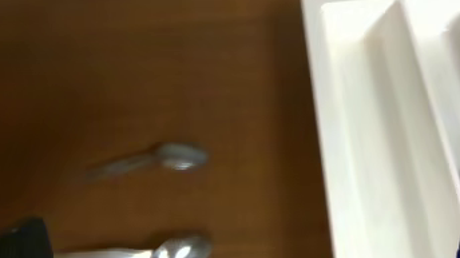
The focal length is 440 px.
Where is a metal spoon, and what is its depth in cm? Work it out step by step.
Position in the image: (181, 157)
Opposite edges: (105, 164), (206, 153)
Size in pixels = √((206 − 105)² + (164 − 153)²) = 102 px
Real size ≈ 9.5 cm
Distance = focal length × real size ÷ size in pixels = 440 × 9.5 ÷ 102 = 41.0 cm
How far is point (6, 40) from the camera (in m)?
0.50
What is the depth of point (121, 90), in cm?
44.1
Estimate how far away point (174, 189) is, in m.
0.38
